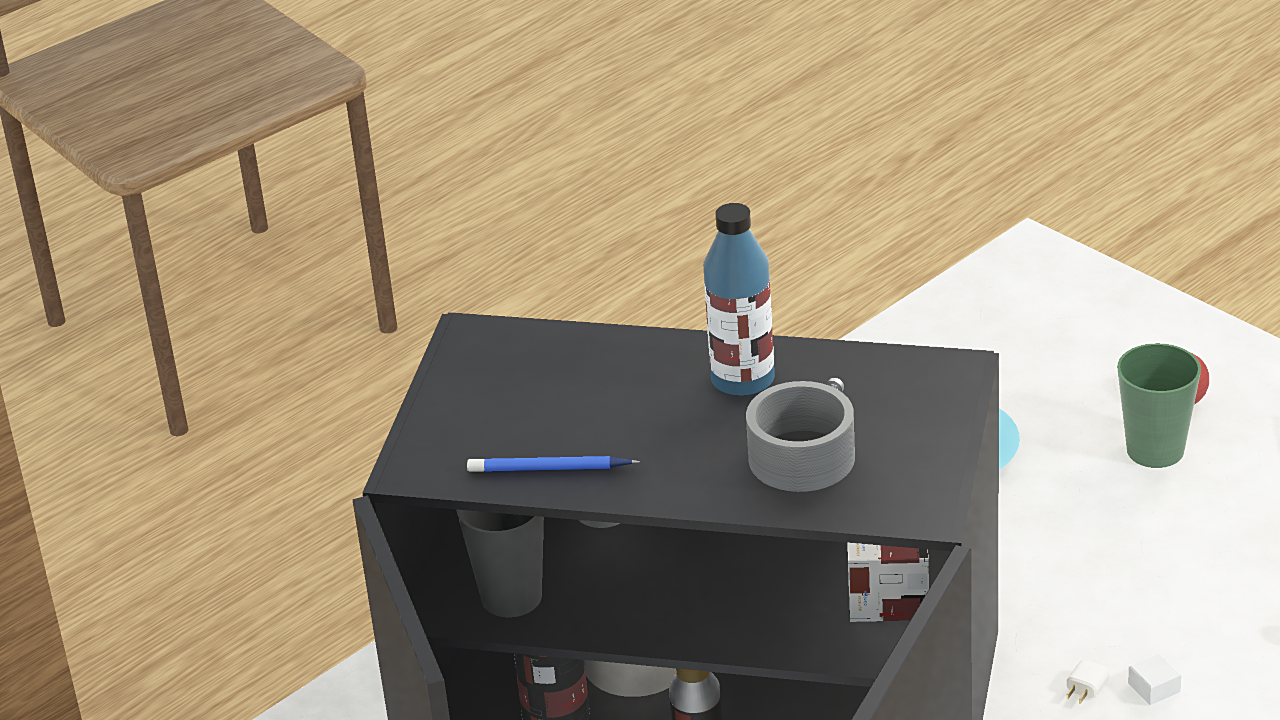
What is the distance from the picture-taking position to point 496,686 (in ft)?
9.37

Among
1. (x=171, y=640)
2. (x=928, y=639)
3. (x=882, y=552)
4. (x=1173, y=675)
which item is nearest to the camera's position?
(x=928, y=639)

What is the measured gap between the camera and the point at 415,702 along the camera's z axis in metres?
2.50

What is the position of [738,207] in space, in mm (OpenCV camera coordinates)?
(84, -131, 2586)

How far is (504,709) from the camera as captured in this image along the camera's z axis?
9.280ft

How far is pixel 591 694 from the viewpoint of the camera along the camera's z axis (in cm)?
283.7

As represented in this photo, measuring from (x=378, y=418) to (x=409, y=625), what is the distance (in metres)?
2.09

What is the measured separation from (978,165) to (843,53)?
1.412 ft

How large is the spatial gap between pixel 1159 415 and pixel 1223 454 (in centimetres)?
10.6

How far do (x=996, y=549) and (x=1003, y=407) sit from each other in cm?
38.5

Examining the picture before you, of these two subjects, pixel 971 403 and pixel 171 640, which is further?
pixel 171 640

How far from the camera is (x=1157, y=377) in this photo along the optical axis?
307.3 centimetres

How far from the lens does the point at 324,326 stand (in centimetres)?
472.6

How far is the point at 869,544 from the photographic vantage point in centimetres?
262.5

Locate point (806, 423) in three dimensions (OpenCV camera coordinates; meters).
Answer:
(0.144, 0.055, 2.610)

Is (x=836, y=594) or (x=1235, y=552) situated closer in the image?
(x=836, y=594)

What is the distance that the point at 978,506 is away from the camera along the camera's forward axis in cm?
259.9
